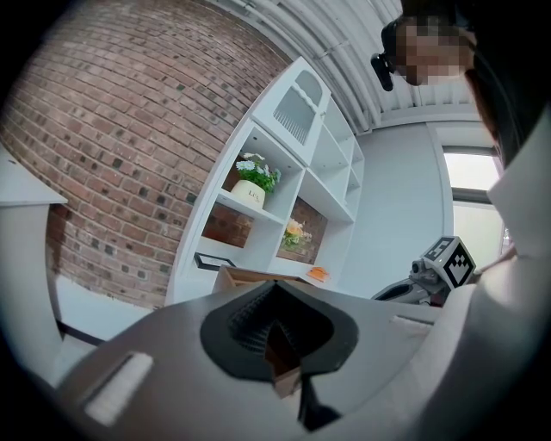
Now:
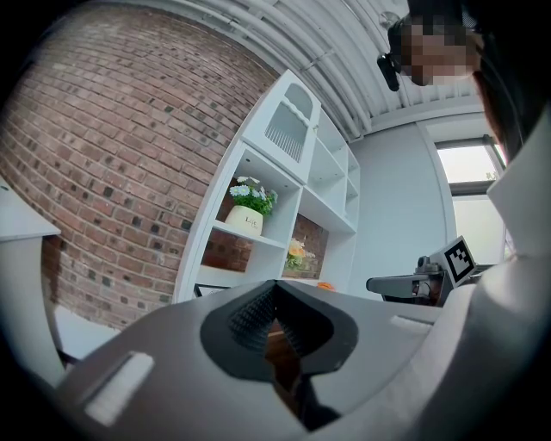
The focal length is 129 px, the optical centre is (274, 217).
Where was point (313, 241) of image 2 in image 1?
[312, 228]
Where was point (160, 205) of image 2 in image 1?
[167, 177]
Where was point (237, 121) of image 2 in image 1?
[246, 102]
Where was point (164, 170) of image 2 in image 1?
[173, 144]
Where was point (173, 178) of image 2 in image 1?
[181, 153]
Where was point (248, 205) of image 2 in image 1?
[252, 180]
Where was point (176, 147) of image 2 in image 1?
[185, 124]
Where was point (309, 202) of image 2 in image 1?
[310, 186]
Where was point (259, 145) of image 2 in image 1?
[267, 124]
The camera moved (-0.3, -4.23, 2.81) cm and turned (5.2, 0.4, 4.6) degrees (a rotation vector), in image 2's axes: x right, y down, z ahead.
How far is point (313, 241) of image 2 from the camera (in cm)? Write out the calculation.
In image 1: (312, 228)
Lens distortion: small
Corrected for the turn = (312, 228) rotated by (-5.2, -0.4, -4.6) degrees = (313, 237)
Shift in y = 237 - 241 = -4 px, too small to triangulate
Depth by eye ~ 108.6 cm
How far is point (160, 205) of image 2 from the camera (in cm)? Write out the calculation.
In image 1: (167, 177)
Lens distortion: too large to triangulate
Depth by eye ~ 44.1 cm
